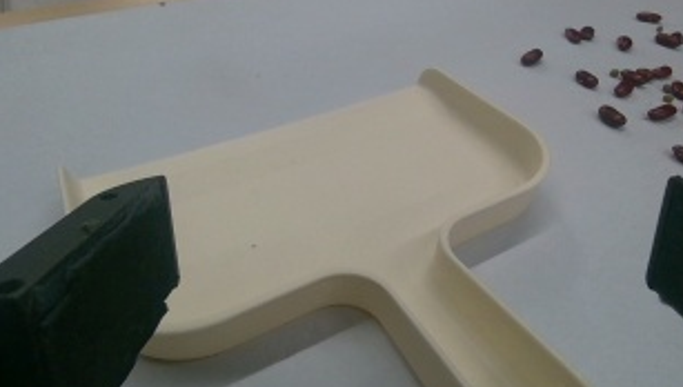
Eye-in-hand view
<question>The surface at column 452, row 61 is how far from the surface at column 624, row 190?</question>
<answer>131 millimeters</answer>
<question>Is the surface at column 641, row 196 at a shallower depth than the surface at column 99, row 281? Return a boolean.</question>
<answer>false</answer>
<question>Is the surface at column 624, row 190 farther from the camera than the surface at column 452, row 61, or is it the other way around?</question>
<answer>the surface at column 452, row 61</answer>
<question>How far away from the viewer does the surface at column 555, row 10 sit?</question>
<answer>351 millimeters</answer>
<question>distance camera the surface at column 446, row 374</question>
<answer>123 millimeters</answer>
<question>What's the range from the camera to the surface at column 423, row 163?</question>
<answer>208 millimeters</answer>
<question>Find the real distance, not the image one, between the surface at column 555, row 10 and the surface at column 446, row 374.</question>
<answer>322 millimeters</answer>
<question>how far the surface at column 641, row 196 from the surface at column 423, row 163</question>
<answer>90 millimeters</answer>
